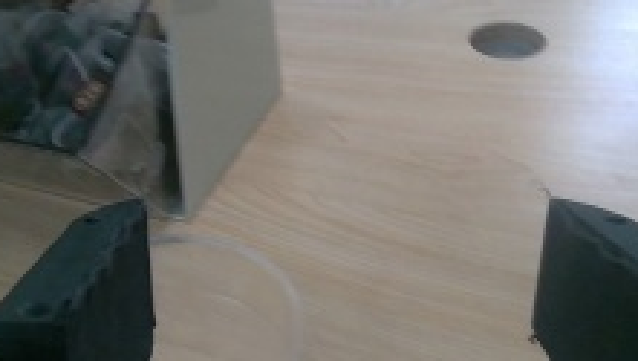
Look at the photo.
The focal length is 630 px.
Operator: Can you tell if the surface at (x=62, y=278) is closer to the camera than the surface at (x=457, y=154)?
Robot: yes
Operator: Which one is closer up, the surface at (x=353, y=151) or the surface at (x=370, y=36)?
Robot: the surface at (x=353, y=151)
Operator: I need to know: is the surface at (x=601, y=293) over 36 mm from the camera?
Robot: yes
